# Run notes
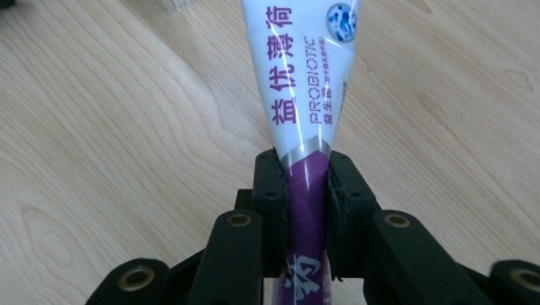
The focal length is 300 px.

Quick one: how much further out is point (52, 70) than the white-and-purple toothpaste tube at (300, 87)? The depth gap between the white-and-purple toothpaste tube at (300, 87) and the farther point (52, 70) is 110 millimetres.
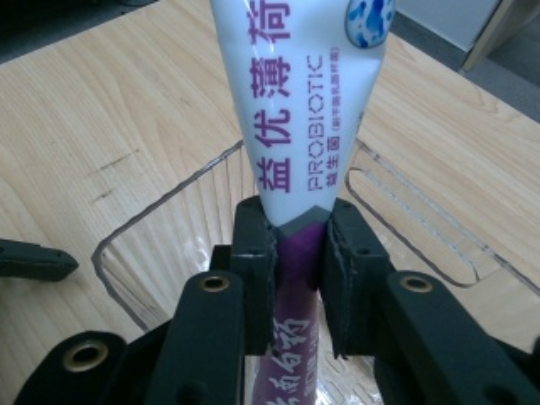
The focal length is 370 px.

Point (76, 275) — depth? Point (76, 275) sits 210 millimetres from the camera.
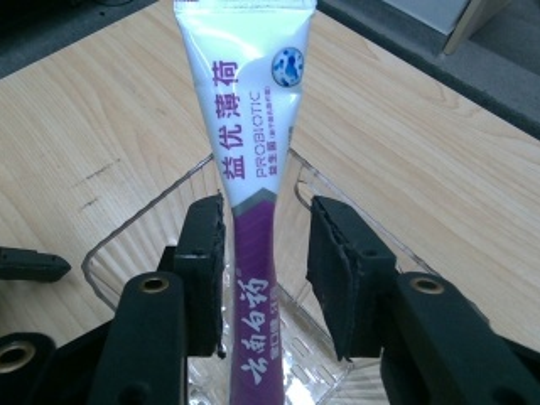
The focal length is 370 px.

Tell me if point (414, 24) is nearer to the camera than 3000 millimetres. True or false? true
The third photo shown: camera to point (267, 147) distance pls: The camera depth at point (267, 147) is 99 millimetres.
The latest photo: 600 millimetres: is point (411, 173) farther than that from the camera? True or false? false
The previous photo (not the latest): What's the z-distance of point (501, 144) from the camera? Point (501, 144) has a depth from the camera of 287 millimetres.
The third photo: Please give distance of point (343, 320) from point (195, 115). Point (343, 320) and point (195, 115) are 257 millimetres apart.
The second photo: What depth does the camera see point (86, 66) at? Point (86, 66) appears at a camera distance of 300 millimetres.
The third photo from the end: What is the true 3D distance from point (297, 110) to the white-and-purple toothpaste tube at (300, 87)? The Euclidean distance from point (297, 110) to the white-and-purple toothpaste tube at (300, 87) measures 7 millimetres.
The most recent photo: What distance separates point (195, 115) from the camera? From the lens, point (195, 115) is about 303 millimetres away.
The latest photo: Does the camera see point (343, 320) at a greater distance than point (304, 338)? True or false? false
